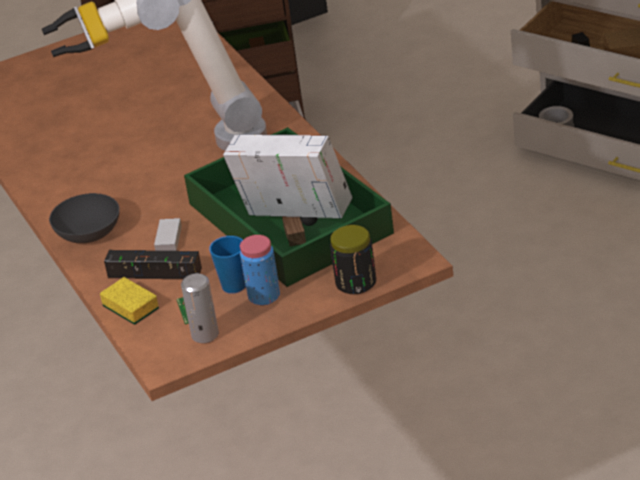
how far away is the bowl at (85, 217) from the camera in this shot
4.00 metres
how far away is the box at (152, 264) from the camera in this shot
3.79 metres
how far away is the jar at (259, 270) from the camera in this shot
3.65 metres
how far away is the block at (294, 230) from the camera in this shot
3.83 metres
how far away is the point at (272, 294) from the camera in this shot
3.69 metres
